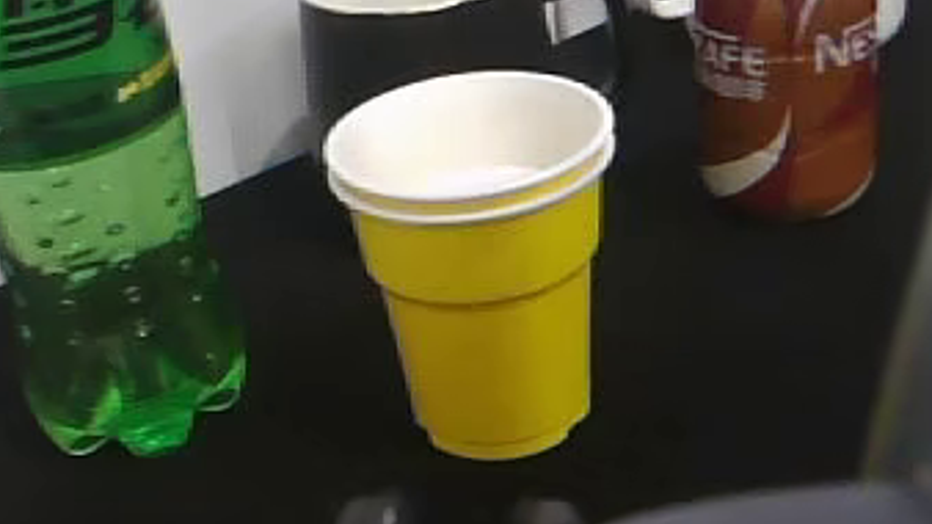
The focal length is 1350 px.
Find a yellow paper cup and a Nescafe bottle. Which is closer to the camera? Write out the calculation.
Yellow paper cup: at (517, 205), depth ≈ 30.7 cm
Nescafe bottle: at (787, 39), depth ≈ 40.9 cm
Compare the depths: 30.7 < 40.9
Closer: yellow paper cup
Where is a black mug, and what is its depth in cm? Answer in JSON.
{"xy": [401, 12], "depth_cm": 42.0}
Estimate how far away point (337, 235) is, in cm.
46.2
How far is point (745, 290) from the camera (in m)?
0.399
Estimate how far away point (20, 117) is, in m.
0.315
